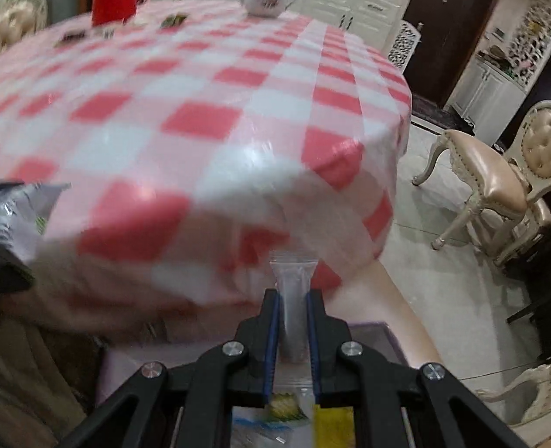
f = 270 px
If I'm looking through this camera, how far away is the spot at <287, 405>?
0.272 m
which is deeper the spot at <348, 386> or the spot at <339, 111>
The spot at <339, 111>
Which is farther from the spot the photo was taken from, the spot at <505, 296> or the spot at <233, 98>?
The spot at <505, 296>
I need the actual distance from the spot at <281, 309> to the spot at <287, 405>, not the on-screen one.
0.245 m
